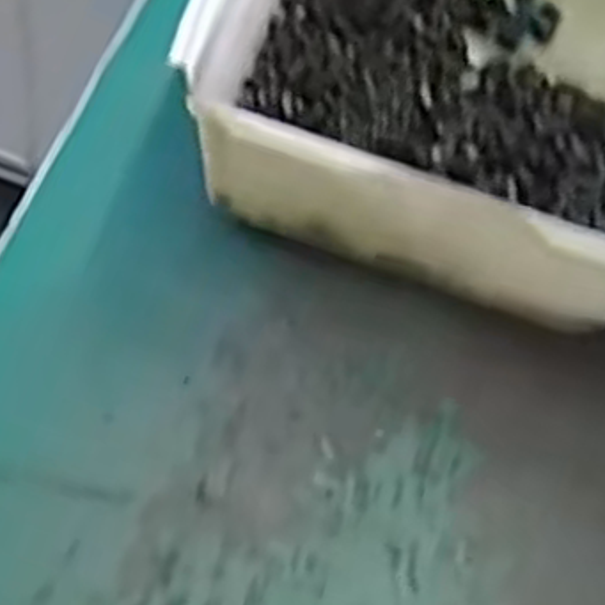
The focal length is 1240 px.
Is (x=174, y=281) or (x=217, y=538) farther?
(x=174, y=281)

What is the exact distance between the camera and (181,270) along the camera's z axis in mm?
334

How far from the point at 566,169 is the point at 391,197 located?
71mm

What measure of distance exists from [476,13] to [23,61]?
27.10 inches

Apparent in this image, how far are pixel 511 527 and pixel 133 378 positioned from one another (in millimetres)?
99

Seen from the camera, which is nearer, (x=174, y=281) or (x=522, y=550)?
(x=522, y=550)

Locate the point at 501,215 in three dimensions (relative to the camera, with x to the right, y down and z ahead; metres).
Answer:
(0.046, -0.020, 0.289)

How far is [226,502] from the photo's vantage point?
29.8cm

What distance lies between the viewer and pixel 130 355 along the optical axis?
31.5 centimetres

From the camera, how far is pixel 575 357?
32.7 centimetres

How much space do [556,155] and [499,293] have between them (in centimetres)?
4.9

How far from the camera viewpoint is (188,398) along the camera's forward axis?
1.019ft

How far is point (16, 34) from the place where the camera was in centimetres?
98.9

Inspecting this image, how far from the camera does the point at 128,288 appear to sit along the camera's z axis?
32.8cm

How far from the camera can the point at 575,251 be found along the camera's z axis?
28.9 centimetres

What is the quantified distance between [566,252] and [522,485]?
59 millimetres

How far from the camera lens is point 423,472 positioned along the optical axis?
0.306 metres

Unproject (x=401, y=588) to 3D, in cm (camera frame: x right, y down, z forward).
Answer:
(2.3, 6.6, 29.1)

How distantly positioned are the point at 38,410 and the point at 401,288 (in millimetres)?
102

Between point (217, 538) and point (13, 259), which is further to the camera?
point (13, 259)

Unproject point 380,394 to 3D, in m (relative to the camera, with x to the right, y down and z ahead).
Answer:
(0.020, 0.023, 0.318)
